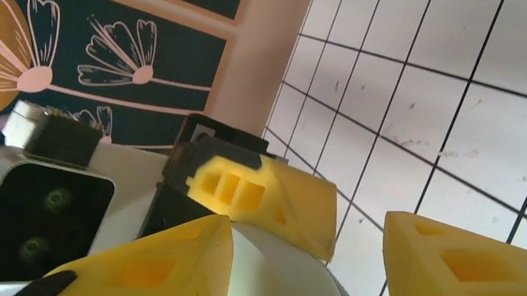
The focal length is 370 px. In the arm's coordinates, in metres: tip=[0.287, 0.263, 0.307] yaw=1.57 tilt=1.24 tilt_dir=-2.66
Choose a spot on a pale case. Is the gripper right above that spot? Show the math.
Pale case: at (271, 284)
Going straight down, the gripper lands: right of the image
Gap right in the image: about -0.011 m
Gap up in the image: about -0.011 m
Image right, in the arm's axes = (cos(yaw), sin(yaw)) = (cos(1.57), sin(1.57)) = (0.001, 1.000)
Image up, in the arm's axes = (-sin(yaw), cos(yaw)) = (-1.000, 0.001)
Move = gap right * image right + gap up * image up = -0.011 * (0.001, 1.000) + (-0.011) * (-1.000, 0.001) = (0.011, -0.011) m
New position = tip + move = (0.287, 0.263) + (0.011, -0.011) = (0.298, 0.252) m
Distance to move = sqrt(0.011^2 + (-0.011)^2) = 0.016 m
Lined up (within 0.02 m)? 0.016 < 0.02, so yes
